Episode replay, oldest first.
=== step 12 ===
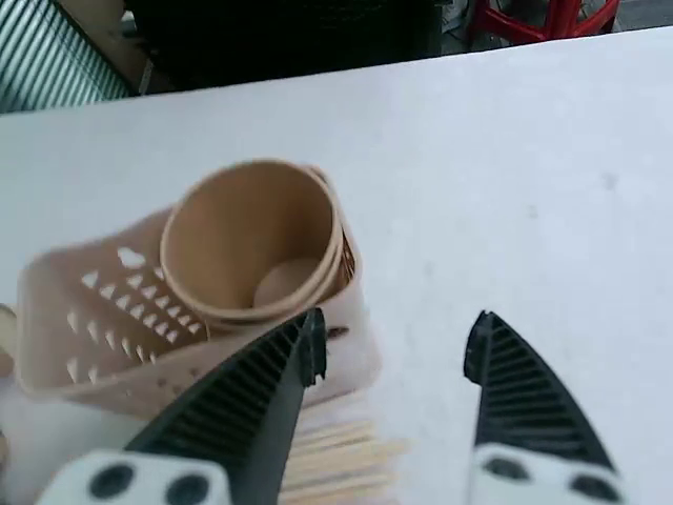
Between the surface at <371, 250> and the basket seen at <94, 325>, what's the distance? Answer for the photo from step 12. 19.5 cm.
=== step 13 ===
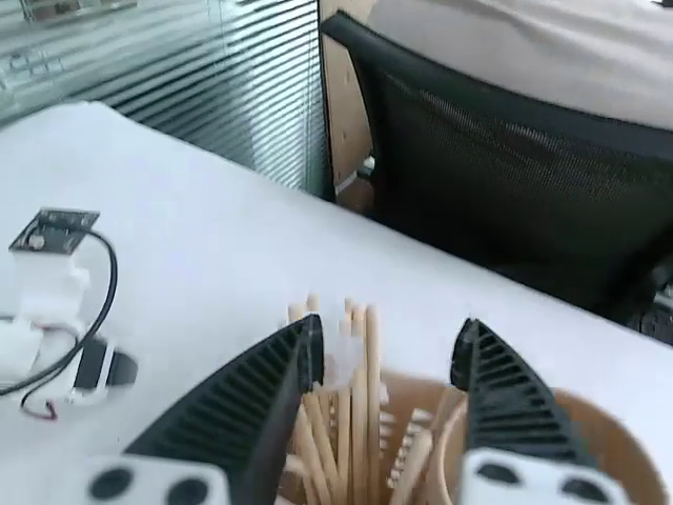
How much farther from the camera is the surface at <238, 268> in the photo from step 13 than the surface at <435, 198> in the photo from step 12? 7.6 cm.
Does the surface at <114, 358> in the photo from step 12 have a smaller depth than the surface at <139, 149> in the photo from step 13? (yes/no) Yes.
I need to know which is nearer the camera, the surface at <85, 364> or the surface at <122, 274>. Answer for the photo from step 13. The surface at <85, 364>.
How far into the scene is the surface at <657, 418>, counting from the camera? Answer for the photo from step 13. 37.5 cm.
